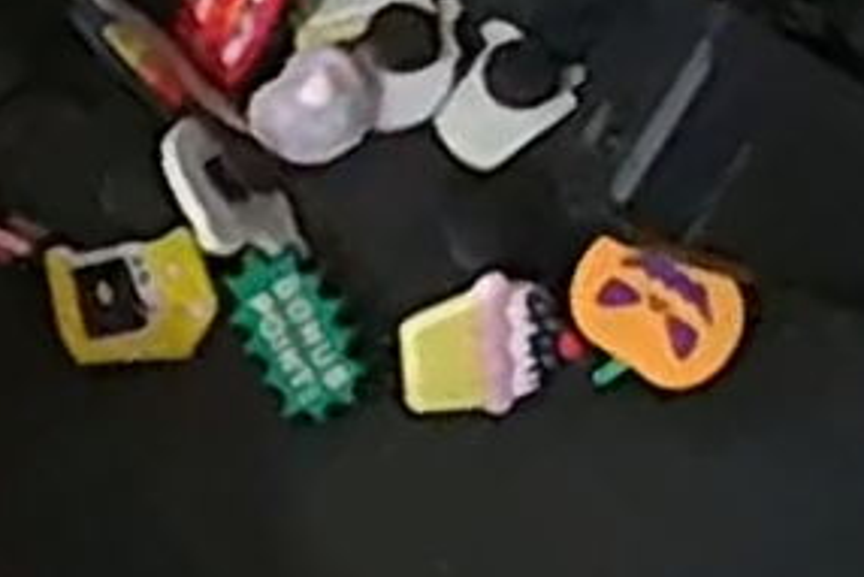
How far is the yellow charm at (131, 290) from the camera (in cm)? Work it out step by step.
Endpoints: (48, 298), (219, 298)
Real size ≈ 2.5 cm
Size in pixels = 219 − 48 = 171 px
Focal length ≈ 2130 px
Distance from the camera = focal length × real size / size in pixels = 2130 × 2.5 / 171 = 31.1 cm
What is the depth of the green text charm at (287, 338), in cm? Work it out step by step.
Endpoints: (247, 254), (345, 414)
Real size ≈ 2.7 cm
Size in pixels = √((345 − 247)² + (414 − 254)²) = 188 px
Distance from the camera = focal length × real size / size in pixels = 2130 × 2.7 / 188 = 30.6 cm
